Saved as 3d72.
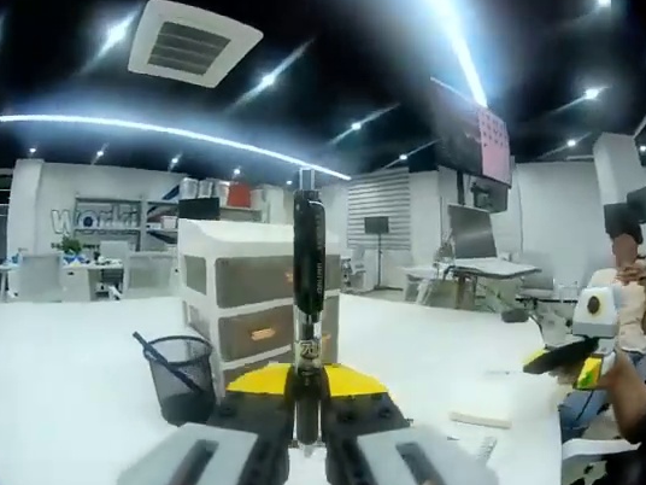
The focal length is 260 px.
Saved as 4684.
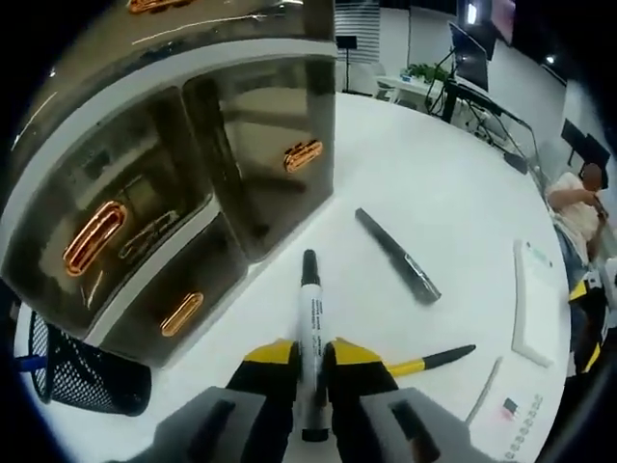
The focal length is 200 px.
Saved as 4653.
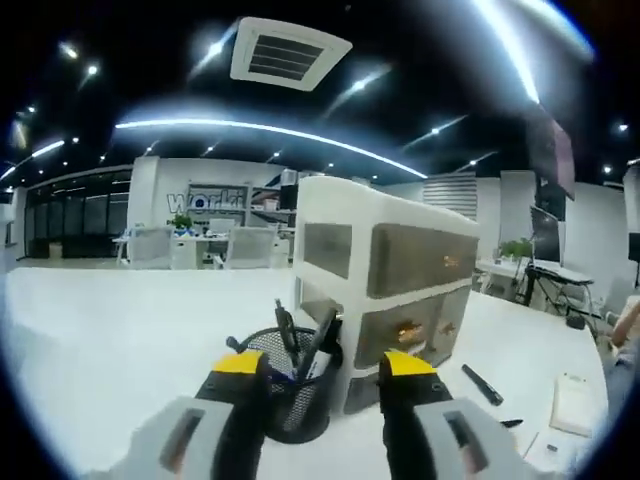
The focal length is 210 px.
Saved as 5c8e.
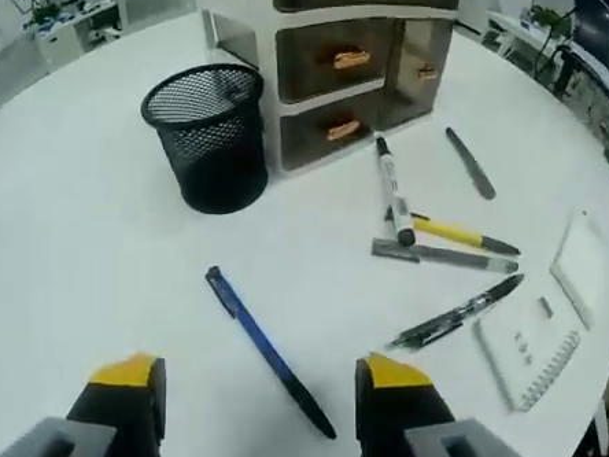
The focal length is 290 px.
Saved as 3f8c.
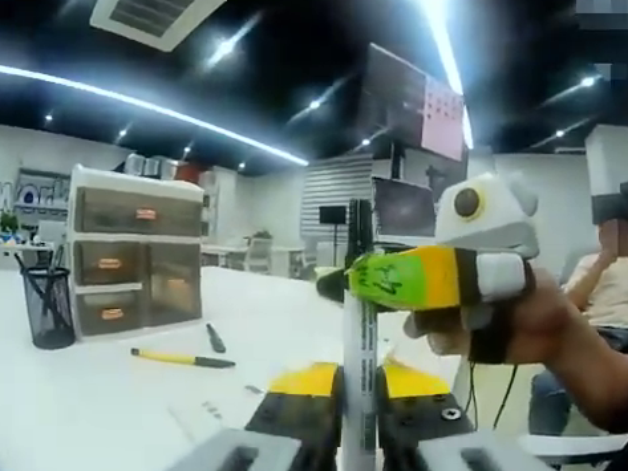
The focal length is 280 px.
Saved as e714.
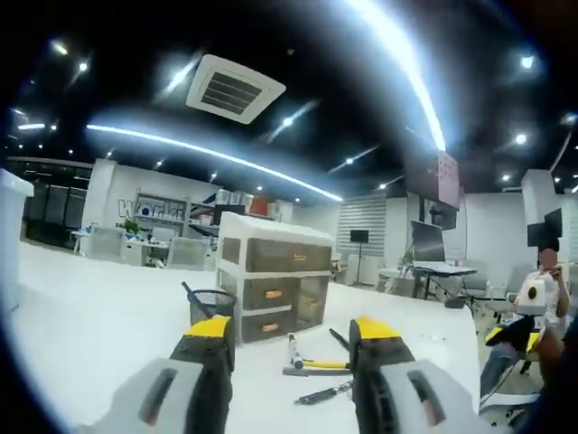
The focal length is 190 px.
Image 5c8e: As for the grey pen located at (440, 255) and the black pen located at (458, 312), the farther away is the grey pen.
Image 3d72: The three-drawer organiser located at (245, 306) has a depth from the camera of 1 ft.
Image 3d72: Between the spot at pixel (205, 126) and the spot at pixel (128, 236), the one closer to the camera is the spot at pixel (205, 126).
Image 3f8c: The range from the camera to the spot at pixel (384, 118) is 3 ft.
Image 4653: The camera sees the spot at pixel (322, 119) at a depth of 10 ft.
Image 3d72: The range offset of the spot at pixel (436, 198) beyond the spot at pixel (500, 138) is 12 ft.
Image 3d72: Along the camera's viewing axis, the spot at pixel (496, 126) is 3 ft out.
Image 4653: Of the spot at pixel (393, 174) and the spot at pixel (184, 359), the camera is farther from the spot at pixel (393, 174).
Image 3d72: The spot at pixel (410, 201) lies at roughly 16 ft from the camera.
